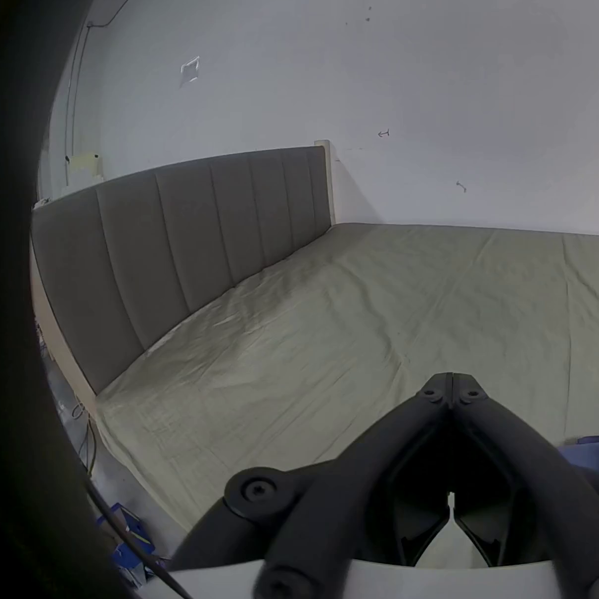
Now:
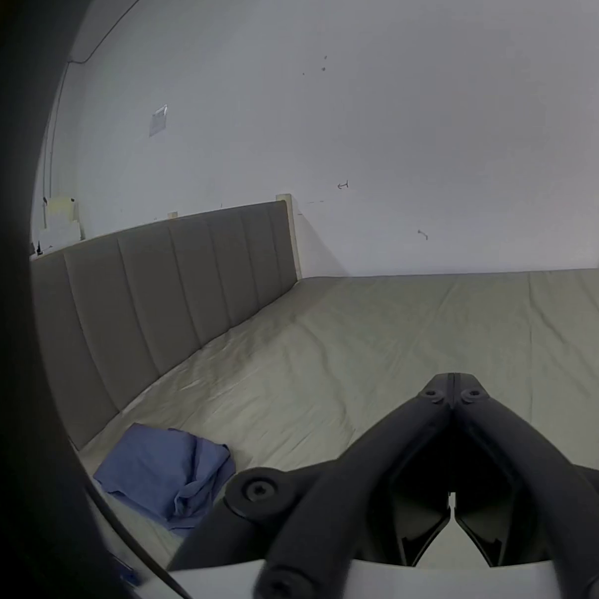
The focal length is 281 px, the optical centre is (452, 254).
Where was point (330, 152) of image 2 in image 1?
[372, 99]
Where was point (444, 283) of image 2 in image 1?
[480, 235]
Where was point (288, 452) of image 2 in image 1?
[330, 385]
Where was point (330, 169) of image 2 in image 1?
[371, 116]
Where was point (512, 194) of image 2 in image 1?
[552, 154]
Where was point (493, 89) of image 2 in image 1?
[541, 50]
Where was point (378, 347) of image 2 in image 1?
[419, 288]
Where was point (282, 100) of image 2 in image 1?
[323, 48]
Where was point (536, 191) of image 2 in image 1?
[576, 154]
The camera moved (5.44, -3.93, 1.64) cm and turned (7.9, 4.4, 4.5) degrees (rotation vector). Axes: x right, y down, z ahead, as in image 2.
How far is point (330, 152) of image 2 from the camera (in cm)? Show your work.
Match in image 1: (372, 99)
Lens distortion: too large to triangulate
Estimated depth ~ 106.9 cm
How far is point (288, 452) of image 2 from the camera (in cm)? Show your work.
Match in image 1: (330, 385)
Lens distortion: too large to triangulate
Estimated depth ~ 30.0 cm
